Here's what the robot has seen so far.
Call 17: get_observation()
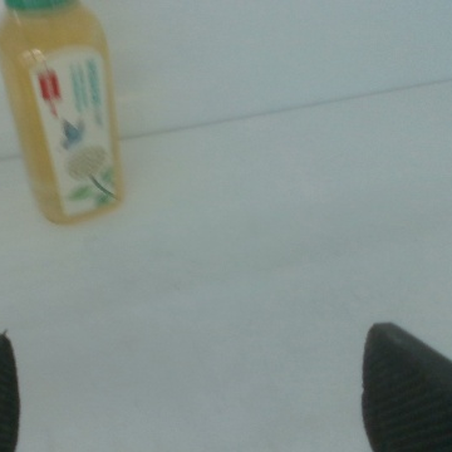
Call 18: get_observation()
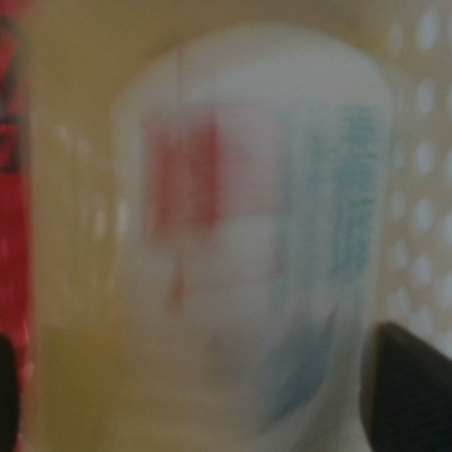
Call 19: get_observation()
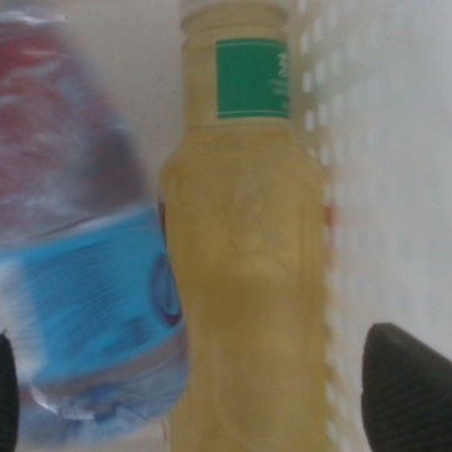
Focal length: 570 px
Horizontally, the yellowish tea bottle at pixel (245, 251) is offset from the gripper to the right.
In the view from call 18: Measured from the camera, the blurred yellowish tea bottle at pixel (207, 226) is 20.4 centimeters away.
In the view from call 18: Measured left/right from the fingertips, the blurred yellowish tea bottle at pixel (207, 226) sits 0.9 centimeters to the right.
